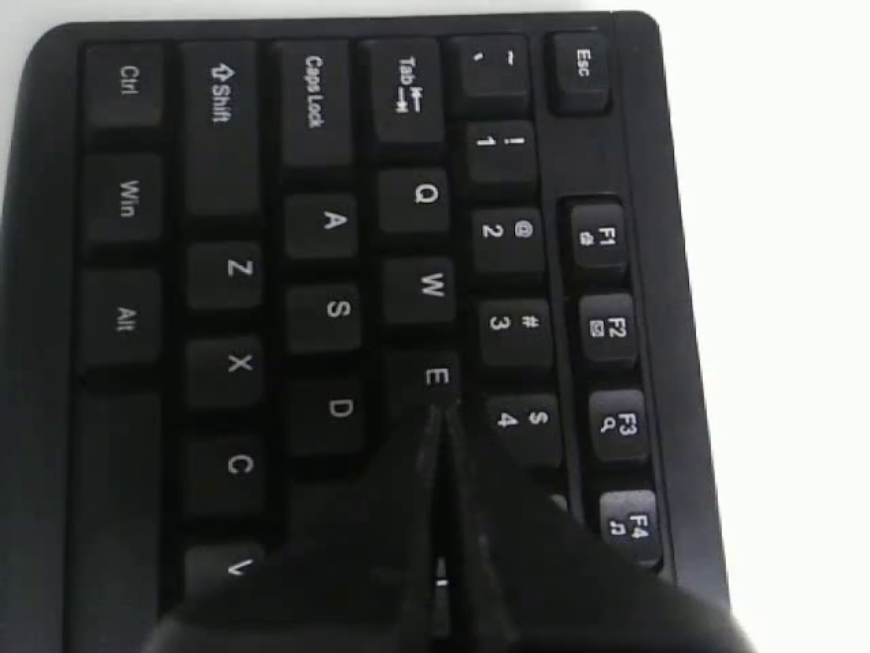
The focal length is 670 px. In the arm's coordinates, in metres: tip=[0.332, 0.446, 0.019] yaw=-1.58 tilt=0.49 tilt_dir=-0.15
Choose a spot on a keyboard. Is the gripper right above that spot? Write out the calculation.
Keyboard: pixel (288, 234)
Spot straight below the gripper: (437, 480)
Offset right in the picture ~ -0.030 m
Offset up in the picture ~ 0.048 m
Picture right, in the arm's axes = (cos(yaw), sin(yaw)) = (cos(-1.58), sin(-1.58)) = (-0.009, -1.000)
Picture up, in the arm's axes = (-sin(yaw), cos(yaw)) = (1.000, -0.009)
Move = offset right * picture right + offset up * picture up = -0.030 * (-0.009, -1.000) + 0.048 * (1.000, -0.009) = (0.048, 0.030) m
Goal = tip + move = (0.332, 0.446) + (0.048, 0.030) = (0.380, 0.476) m
Distance to move = sqrt(0.048**2 + 0.030**2) = 0.057 m
Lined up (within 0.02 m)? 0.057 >= 0.02, so no
